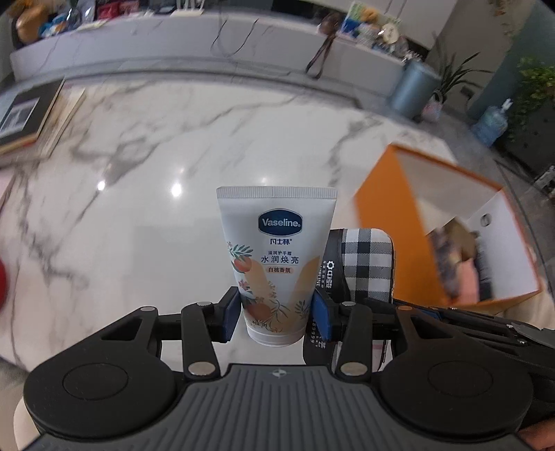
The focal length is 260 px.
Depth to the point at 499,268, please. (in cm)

35.3 cm

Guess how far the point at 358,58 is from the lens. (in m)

1.377 m

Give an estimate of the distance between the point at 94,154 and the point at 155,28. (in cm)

145.6 cm

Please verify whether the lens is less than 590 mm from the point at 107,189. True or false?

True

